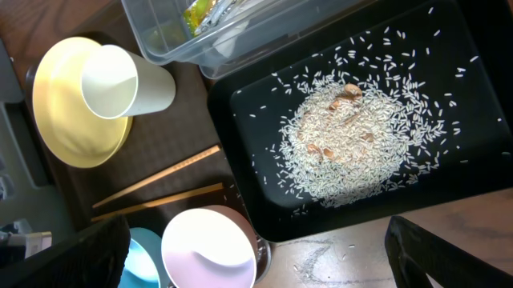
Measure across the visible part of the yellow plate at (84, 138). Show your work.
Actual size ≈ 18.1 cm
Edges: (52, 47), (101, 162)
Apparent size = √((101 − 52)² + (162 − 47)²) = 125 px
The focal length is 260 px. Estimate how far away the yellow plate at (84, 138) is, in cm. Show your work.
Depth = focal length × actual size ÷ apparent size = 260 × 18.1 ÷ 125 = 37.6 cm
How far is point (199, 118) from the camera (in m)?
0.333
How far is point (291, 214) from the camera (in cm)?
30.8
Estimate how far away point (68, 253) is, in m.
0.069
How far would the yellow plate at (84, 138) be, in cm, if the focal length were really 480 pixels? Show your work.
Depth = focal length × actual size ÷ apparent size = 480 × 18.1 ÷ 125 = 69.5 cm
